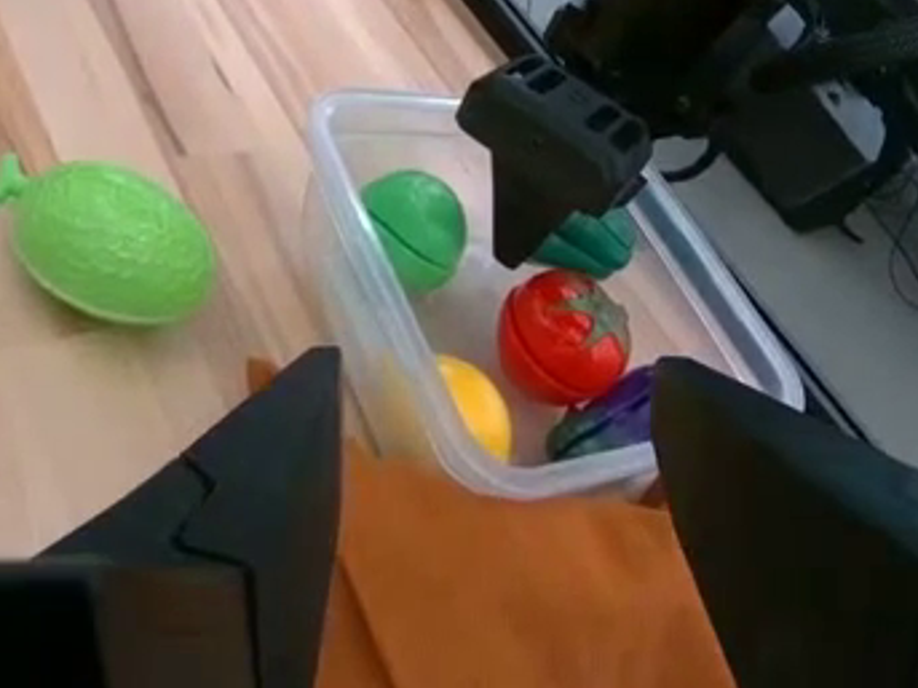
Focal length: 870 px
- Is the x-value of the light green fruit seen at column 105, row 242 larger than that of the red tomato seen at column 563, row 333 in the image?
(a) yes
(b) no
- b
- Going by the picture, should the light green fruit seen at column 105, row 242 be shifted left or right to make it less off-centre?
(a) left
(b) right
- b
